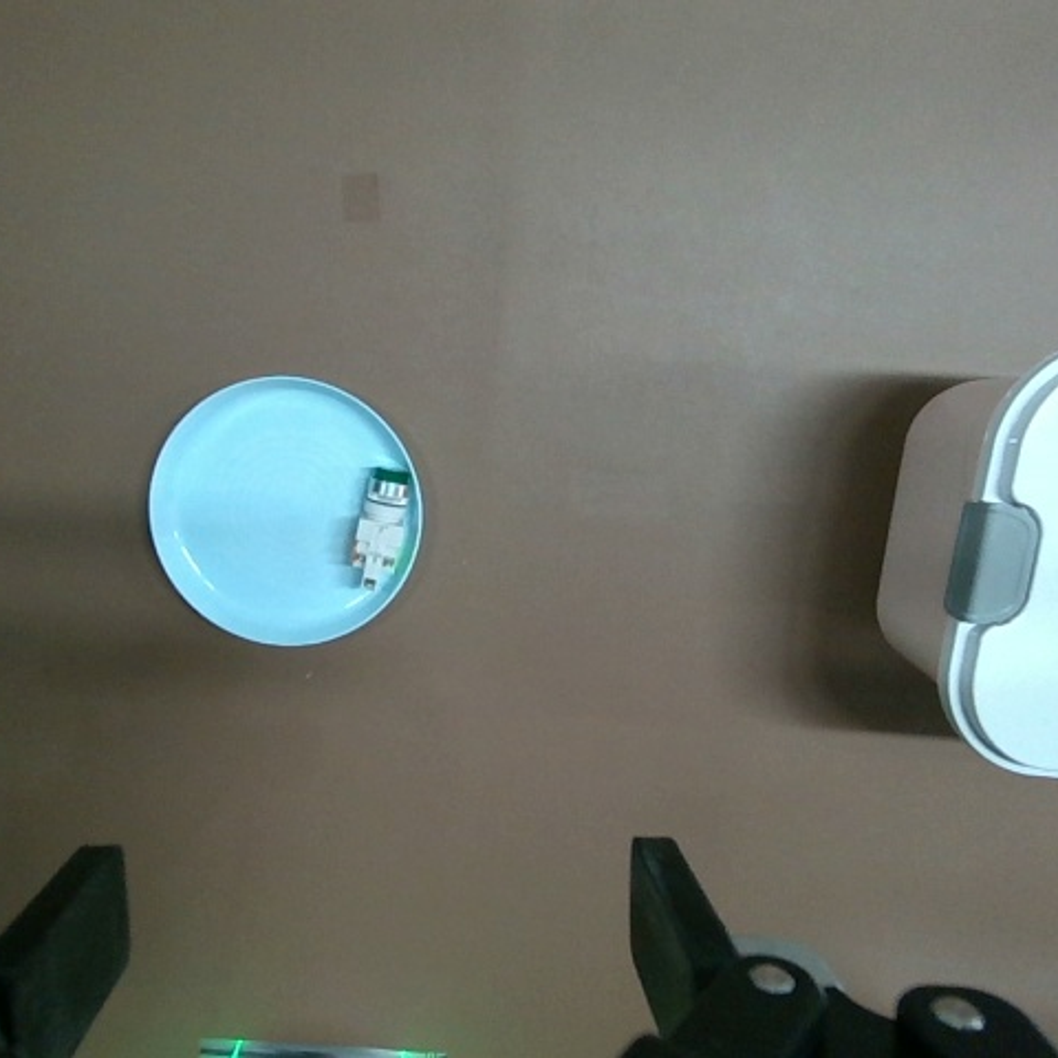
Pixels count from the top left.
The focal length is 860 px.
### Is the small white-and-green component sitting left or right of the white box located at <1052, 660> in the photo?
left

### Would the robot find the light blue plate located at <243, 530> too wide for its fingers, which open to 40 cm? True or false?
False.

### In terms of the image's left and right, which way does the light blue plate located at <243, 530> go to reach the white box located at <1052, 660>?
right

